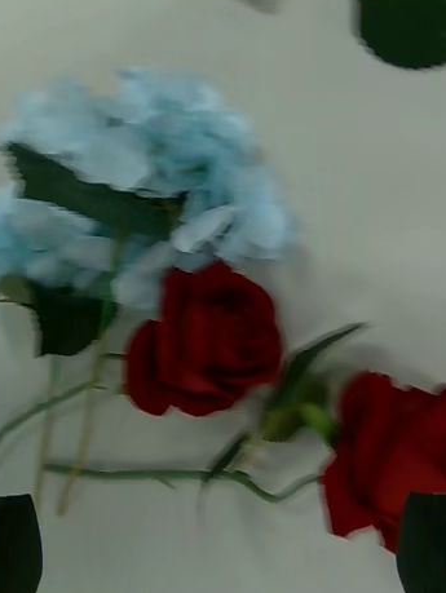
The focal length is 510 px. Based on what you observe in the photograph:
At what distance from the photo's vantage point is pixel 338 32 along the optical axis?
29.6cm

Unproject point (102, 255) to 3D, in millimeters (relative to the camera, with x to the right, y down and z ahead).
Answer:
(-72, -25, 300)

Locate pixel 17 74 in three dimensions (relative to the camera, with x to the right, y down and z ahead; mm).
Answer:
(-182, -197, 428)

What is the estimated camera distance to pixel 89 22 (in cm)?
39.2

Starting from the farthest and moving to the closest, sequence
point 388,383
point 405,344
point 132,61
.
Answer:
point 132,61 → point 405,344 → point 388,383

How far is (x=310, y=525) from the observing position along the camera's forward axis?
0.968ft

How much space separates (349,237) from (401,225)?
0.03m

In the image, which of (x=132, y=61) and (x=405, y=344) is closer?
(x=405, y=344)

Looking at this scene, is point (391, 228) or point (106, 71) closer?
point (391, 228)

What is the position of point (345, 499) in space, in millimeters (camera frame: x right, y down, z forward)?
(51, 84, 220)

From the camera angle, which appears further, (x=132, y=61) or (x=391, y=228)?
(x=132, y=61)

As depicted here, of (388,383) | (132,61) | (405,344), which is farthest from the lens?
(132,61)

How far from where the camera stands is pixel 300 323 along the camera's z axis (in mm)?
302

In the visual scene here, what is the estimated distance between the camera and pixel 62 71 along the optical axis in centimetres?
40.3

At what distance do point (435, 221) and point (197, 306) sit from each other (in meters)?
0.13

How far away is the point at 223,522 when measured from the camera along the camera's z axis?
0.32m

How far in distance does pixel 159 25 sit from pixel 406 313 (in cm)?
26.8

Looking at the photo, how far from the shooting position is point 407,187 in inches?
10.86

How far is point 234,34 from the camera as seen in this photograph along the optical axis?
0.33m

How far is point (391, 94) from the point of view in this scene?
0.28 metres

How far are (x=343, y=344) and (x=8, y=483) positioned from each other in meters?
0.29

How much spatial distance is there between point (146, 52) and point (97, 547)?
0.36m

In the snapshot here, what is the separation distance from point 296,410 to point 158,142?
6.37 inches
